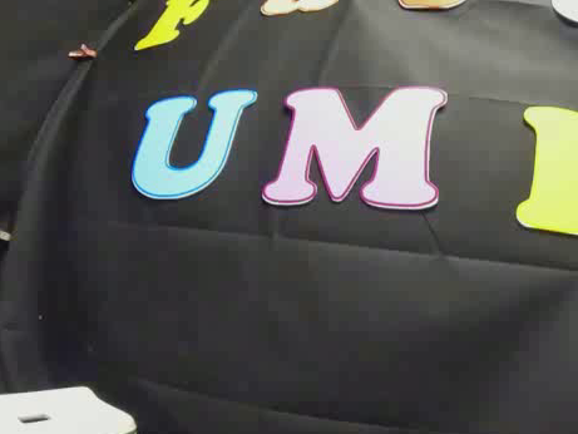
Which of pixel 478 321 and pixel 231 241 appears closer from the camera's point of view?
pixel 478 321

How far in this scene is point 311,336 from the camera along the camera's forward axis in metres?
0.77

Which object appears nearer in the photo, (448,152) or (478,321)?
(478,321)

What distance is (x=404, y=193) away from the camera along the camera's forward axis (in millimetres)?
800

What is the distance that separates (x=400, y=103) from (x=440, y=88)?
0.336 feet

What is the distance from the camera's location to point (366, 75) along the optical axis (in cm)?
94.0

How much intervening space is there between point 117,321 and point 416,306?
2.419 ft

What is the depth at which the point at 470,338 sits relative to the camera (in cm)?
66.7

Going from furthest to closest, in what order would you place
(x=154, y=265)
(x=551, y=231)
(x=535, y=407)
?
(x=154, y=265) > (x=551, y=231) > (x=535, y=407)

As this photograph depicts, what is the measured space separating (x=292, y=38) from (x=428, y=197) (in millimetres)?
683

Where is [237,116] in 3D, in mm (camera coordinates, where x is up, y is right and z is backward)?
(289, -149, -1024)

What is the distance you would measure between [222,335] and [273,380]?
0.15 metres

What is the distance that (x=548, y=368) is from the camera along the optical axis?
595 mm

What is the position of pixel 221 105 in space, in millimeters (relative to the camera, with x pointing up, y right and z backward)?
(332, -202, -1058)

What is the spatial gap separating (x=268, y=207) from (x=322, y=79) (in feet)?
1.26

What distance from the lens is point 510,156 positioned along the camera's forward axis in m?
0.76

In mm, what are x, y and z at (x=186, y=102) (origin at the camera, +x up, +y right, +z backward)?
(369, -320, -1115)

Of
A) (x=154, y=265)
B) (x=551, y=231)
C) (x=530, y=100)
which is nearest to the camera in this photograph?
(x=551, y=231)

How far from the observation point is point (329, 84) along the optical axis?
0.96m

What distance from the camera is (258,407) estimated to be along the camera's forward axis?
2.505ft

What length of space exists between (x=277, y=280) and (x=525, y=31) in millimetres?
931

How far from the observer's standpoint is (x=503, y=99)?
2.649ft

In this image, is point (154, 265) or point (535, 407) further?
point (154, 265)
